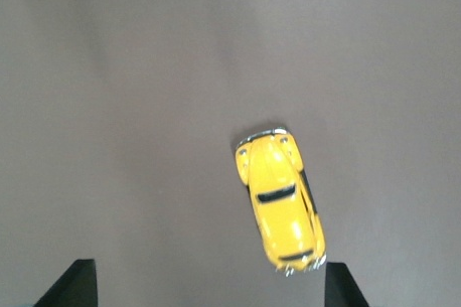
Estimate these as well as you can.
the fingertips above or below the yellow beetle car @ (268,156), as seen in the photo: below
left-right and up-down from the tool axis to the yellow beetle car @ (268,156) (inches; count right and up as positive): [1.2, 1.1]
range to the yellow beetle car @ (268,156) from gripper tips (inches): 4.5
